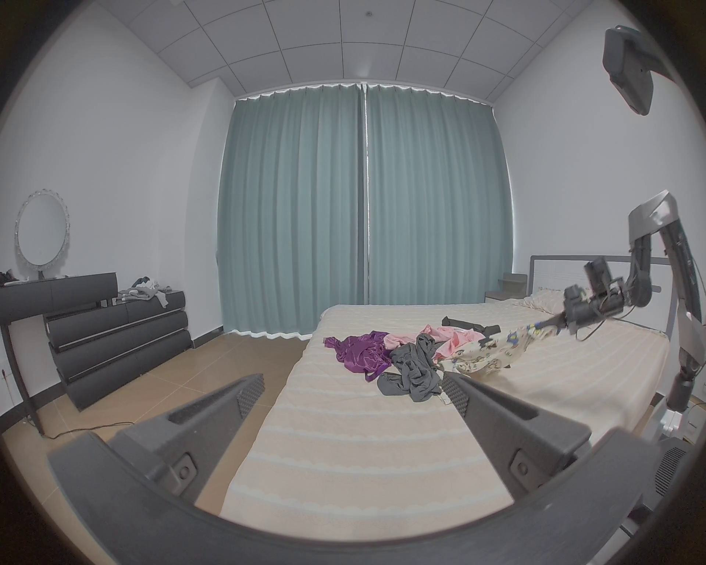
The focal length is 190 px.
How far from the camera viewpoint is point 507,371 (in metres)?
0.474

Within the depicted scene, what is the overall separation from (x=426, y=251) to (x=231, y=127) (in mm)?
2682

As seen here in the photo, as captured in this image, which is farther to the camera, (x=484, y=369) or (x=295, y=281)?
(x=295, y=281)

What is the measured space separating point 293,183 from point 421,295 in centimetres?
170.0

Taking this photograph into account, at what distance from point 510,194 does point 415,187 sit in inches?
48.27

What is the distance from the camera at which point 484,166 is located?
1.674m

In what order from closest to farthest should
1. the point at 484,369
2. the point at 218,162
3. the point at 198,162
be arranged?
the point at 484,369, the point at 198,162, the point at 218,162

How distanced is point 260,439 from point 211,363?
137.7cm

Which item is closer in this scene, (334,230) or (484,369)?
(484,369)

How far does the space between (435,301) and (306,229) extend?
147.4 centimetres

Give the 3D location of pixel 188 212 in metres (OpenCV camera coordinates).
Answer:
(-1.481, -0.637, 1.328)

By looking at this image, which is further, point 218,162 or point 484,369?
point 218,162

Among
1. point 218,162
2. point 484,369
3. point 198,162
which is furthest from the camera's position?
point 218,162

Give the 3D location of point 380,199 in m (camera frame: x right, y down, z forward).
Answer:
(0.272, -0.797, 1.732)

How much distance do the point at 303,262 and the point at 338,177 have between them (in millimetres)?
899

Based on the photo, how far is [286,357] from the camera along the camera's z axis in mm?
1488

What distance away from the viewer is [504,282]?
1829 mm

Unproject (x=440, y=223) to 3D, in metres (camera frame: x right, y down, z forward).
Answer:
(0.887, -0.588, 1.756)

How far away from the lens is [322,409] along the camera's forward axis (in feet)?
1.322

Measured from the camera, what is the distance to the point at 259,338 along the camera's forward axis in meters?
1.848

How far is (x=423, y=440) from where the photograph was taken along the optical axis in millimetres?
292

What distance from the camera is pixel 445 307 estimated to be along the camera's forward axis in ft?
4.580

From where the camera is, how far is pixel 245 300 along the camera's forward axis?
187.3 centimetres
